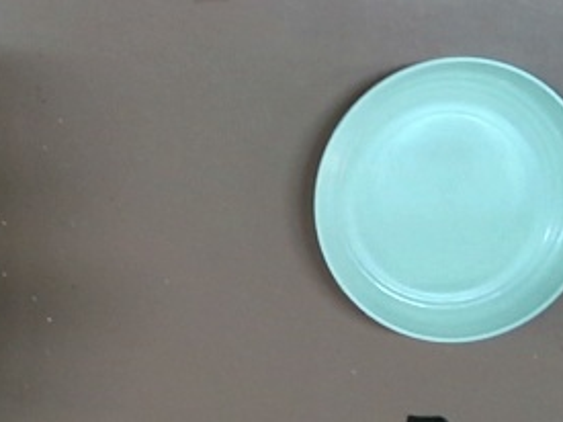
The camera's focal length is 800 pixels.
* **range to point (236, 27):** 21.3 inches
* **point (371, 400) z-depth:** 23.7 inches
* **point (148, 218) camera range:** 22.0 inches
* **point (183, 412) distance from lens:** 23.2 inches
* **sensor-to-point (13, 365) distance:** 22.4 inches
